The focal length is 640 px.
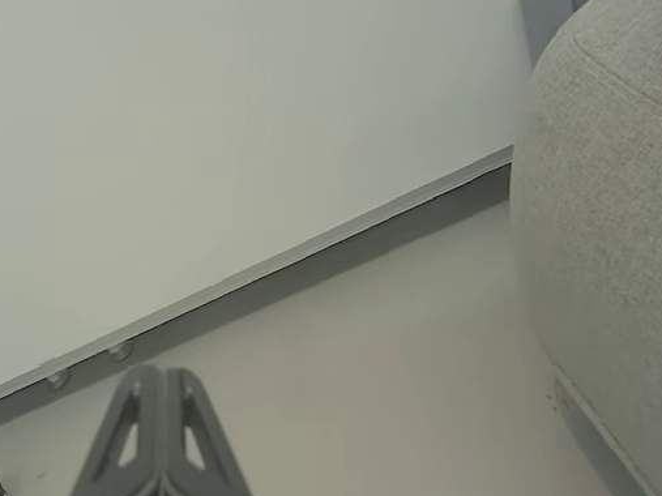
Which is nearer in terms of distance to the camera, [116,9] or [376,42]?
[116,9]

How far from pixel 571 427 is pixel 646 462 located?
0.182m

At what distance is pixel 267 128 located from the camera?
619 mm

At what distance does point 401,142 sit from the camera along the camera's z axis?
668 mm

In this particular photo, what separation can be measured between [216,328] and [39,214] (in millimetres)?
258

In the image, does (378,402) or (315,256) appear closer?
(378,402)

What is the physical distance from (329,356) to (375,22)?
1.015 feet

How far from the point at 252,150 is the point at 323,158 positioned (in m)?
0.070

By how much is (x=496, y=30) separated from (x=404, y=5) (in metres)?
0.089

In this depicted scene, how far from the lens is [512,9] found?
0.627m

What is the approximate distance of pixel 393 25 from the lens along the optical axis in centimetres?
60.3

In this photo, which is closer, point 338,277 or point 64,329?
point 64,329

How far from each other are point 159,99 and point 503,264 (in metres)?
0.366

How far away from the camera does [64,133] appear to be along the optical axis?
0.561 m

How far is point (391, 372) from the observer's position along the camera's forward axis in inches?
24.89

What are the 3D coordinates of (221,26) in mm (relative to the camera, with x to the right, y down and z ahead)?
(-92, -185, 557)

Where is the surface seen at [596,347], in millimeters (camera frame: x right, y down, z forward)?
(131, 53, 370)

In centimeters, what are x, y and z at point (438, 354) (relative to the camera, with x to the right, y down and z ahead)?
(9.6, 10.0, 63.2)

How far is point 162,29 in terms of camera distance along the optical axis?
1.780 ft

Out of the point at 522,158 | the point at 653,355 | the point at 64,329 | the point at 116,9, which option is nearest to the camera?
the point at 653,355

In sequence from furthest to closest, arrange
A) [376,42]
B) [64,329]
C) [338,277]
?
1. [338,277]
2. [64,329]
3. [376,42]

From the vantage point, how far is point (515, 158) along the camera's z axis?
42.6 centimetres

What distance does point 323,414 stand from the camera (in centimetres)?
61.8
